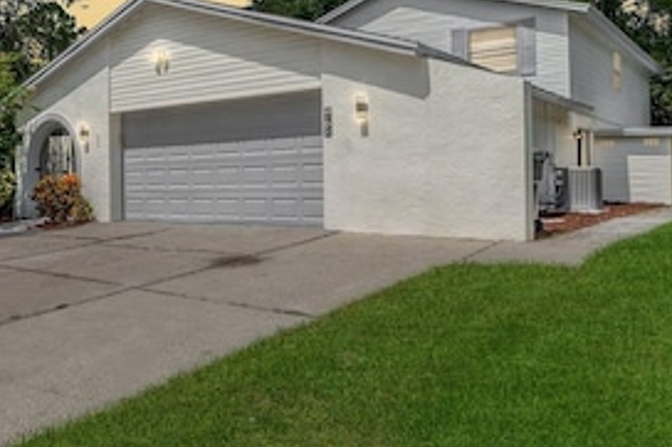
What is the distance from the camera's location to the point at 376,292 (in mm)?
7743

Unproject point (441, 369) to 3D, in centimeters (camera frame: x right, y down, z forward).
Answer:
(61, 90, 514)

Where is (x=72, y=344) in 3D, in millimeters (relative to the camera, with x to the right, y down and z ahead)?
(-2167, 1008, 5887)

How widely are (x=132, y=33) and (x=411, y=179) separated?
659 cm

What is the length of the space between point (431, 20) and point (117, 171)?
9187 mm

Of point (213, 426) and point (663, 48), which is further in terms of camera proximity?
point (663, 48)

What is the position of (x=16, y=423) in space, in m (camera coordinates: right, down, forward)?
(-1.88, 1.18, 4.19)

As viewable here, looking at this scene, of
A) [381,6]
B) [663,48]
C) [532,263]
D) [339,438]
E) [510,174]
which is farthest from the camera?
[663,48]

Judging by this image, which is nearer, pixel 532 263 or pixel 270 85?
pixel 532 263

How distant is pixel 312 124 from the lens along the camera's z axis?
13270mm

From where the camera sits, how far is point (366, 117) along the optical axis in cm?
1243

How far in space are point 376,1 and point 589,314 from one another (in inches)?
593

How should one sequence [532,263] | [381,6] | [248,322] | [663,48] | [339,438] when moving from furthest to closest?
[663,48] > [381,6] > [532,263] > [248,322] > [339,438]

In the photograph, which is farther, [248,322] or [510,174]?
[510,174]

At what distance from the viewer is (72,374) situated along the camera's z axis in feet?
16.9

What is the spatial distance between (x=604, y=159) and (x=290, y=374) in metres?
16.8

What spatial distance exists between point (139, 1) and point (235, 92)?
2.90m

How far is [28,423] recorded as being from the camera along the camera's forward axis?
13.8ft

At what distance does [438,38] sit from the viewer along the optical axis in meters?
19.2

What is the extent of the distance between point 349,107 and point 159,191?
4.73 metres

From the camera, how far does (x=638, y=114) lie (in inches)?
1023

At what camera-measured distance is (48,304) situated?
7.28m

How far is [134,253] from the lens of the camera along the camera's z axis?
34.7ft
